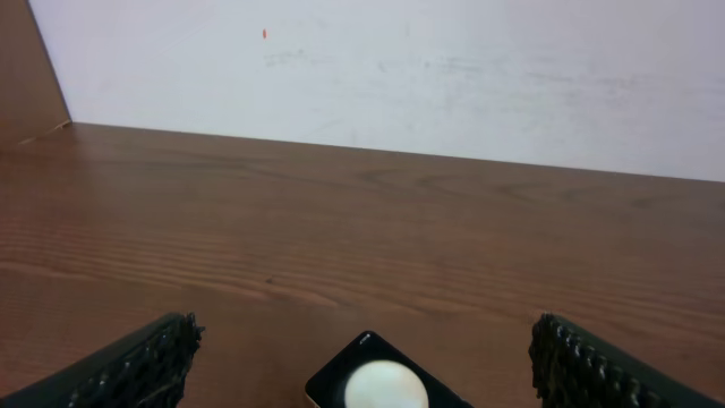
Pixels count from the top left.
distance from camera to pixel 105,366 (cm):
6.7
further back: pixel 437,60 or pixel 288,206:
pixel 437,60
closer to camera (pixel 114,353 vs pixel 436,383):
pixel 114,353
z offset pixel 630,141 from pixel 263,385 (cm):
33.3
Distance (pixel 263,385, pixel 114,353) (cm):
20.8
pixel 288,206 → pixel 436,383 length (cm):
27.1
